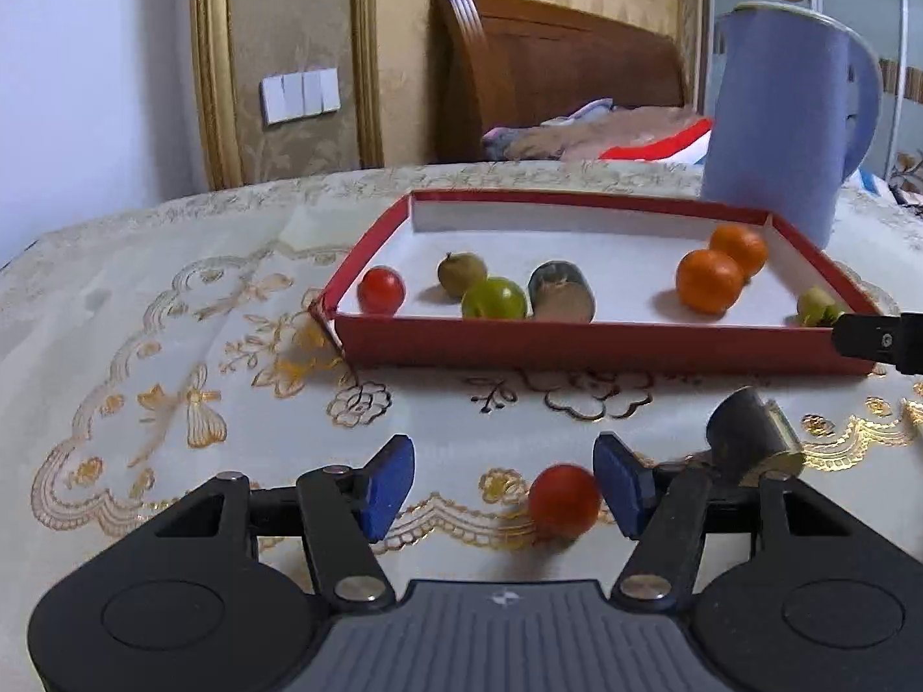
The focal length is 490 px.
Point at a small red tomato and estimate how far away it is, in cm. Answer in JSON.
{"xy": [564, 498], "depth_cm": 15.7}
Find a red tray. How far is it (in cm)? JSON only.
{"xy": [629, 243], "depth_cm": 38.0}
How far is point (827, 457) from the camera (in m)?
0.19
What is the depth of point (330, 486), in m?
0.09
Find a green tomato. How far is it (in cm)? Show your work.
Position in the image: (495, 296)
Edges: (462, 298), (526, 298)
Size in pixels = 526 - 462 = 64 px
True size: about 3.3 cm
Depth = focal length * true size / size in pixels = 490 * 3.3 / 64 = 25.3 cm
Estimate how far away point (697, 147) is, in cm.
146.4
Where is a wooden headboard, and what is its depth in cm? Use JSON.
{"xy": [521, 62], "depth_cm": 126.0}
